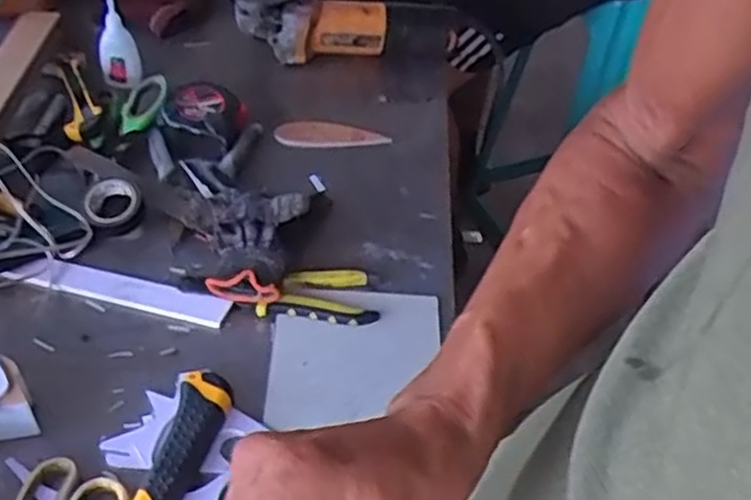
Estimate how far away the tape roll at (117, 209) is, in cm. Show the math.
Endpoints: (83, 206), (144, 206)
Actual span ≈ 5.8 cm
Apparent span = 144 − 83 = 61 px
Focal length ≈ 780 px
Distance from the camera = focal length × actual span / apparent span = 780 × 5.8 / 61 = 74.2 cm
